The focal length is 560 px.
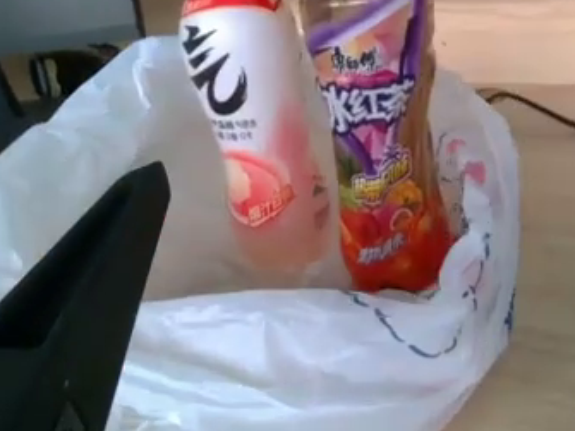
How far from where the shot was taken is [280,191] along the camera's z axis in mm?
338

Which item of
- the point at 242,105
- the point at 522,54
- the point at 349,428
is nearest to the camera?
the point at 349,428

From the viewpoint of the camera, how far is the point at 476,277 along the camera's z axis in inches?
9.03

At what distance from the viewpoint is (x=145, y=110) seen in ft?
1.122

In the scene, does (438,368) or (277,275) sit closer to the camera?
(438,368)

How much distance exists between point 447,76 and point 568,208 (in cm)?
12.2

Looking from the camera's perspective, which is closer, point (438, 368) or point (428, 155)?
point (438, 368)

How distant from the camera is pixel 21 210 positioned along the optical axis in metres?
0.293

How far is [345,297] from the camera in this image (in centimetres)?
23.7

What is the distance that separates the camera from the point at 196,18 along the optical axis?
297 mm

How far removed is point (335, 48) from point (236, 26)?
0.064 m

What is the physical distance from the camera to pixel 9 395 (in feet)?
0.232

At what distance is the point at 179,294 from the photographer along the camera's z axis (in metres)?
0.346

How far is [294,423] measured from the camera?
0.723 feet

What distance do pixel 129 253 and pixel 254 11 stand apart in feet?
0.714

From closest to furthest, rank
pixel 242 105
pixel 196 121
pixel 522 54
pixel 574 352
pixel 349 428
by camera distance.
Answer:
pixel 349 428
pixel 574 352
pixel 242 105
pixel 196 121
pixel 522 54

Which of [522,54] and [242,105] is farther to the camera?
[522,54]

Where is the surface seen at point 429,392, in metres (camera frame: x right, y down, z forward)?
(0.059, 0.072, 0.225)

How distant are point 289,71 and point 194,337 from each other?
149mm

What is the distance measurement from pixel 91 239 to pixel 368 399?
159 mm

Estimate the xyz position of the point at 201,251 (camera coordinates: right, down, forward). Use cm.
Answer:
(-5.4, 2.3, 36.8)

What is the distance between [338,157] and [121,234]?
206mm

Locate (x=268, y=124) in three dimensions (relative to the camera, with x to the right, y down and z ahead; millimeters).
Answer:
(-10, -52, 316)
